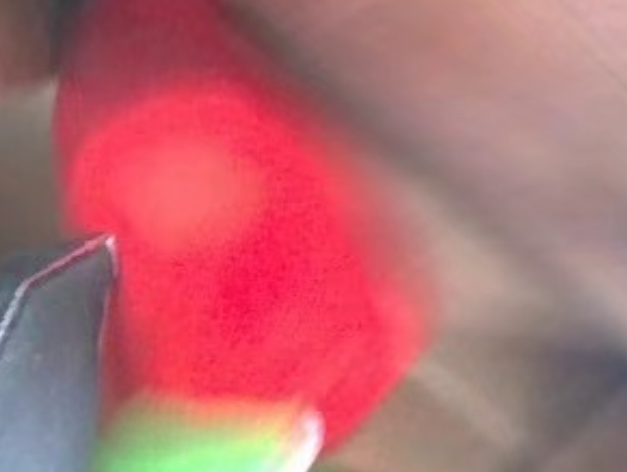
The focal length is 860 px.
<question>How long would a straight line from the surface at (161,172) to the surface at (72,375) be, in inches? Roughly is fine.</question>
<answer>1in</answer>
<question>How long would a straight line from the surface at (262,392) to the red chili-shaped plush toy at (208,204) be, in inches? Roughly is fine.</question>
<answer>1in</answer>
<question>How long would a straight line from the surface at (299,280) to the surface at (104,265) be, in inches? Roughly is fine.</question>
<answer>1in</answer>
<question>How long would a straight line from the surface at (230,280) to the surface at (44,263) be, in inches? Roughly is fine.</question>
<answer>1in</answer>
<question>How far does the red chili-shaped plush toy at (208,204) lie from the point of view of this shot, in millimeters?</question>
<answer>102mm</answer>
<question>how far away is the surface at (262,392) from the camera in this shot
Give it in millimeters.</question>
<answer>104mm</answer>
